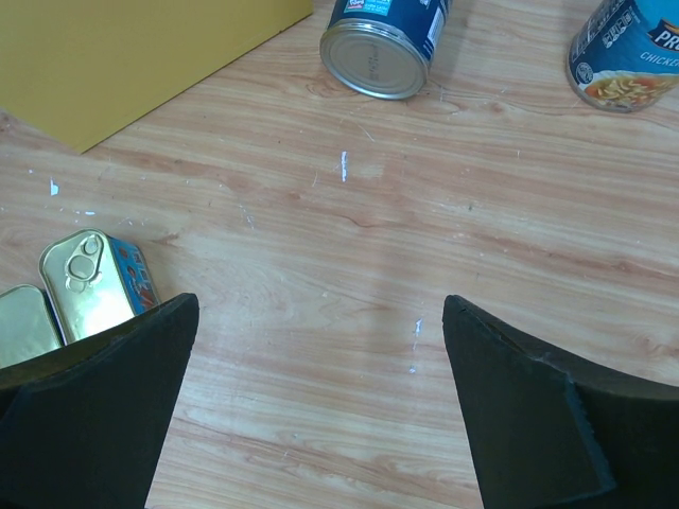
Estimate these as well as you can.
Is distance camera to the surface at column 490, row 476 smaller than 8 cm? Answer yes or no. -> No
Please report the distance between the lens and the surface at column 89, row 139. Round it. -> About 35 cm
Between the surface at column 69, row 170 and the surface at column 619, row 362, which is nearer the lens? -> The surface at column 619, row 362
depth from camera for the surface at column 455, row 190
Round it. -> About 33 cm
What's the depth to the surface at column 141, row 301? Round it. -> About 30 cm
